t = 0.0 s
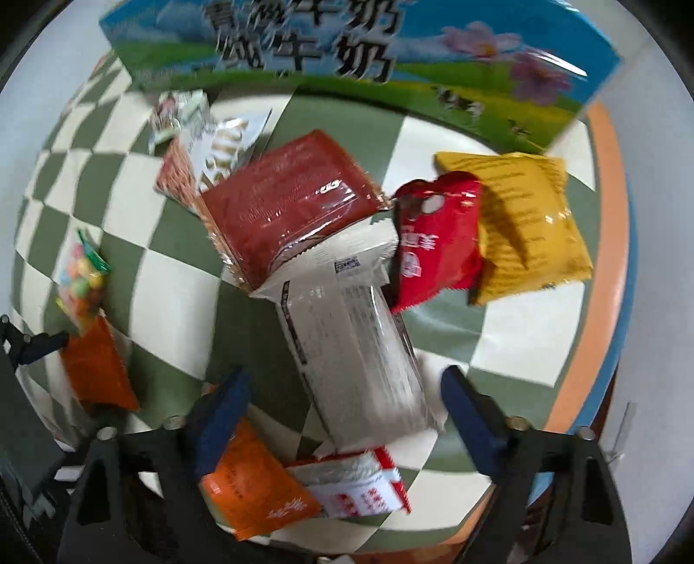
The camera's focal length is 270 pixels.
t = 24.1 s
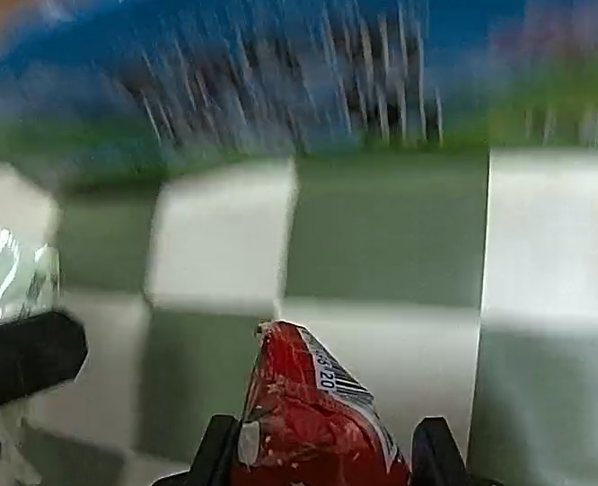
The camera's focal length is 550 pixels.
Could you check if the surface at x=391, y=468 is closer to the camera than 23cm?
Yes.
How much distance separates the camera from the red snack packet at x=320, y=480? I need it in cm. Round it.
9cm.
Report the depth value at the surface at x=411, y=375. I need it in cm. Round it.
19cm.
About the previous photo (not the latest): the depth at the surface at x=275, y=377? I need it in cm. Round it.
15cm.
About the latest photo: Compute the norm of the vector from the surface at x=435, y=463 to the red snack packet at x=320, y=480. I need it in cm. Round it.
2cm.
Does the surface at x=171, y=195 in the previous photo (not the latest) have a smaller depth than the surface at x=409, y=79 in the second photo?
Yes.
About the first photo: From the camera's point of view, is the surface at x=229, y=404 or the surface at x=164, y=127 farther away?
The surface at x=164, y=127.
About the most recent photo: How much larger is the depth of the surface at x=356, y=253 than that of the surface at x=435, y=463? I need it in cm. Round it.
12cm.
